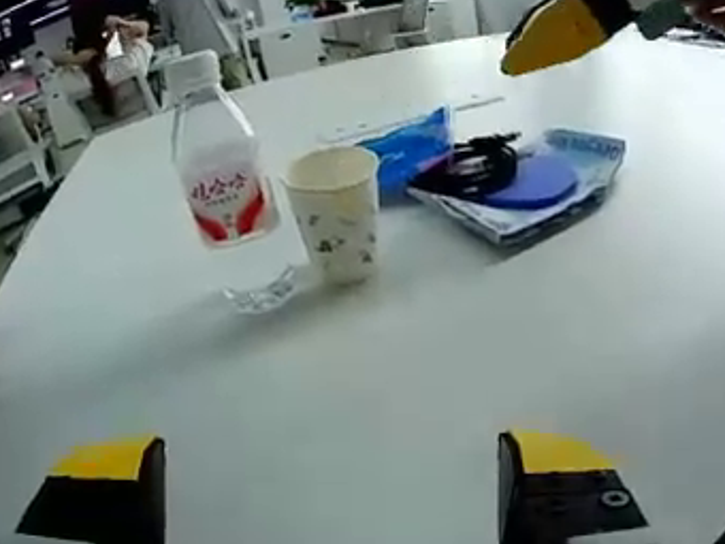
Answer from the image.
**Question:** A vertical line sweeps across the photo from left to right. Which does it reach last, the paper cup or the blue disc?
**Answer:** the blue disc

**Question:** Which of the paper cup or the blue disc does not have the other one to its right, from the camera's view?
**Answer:** the blue disc

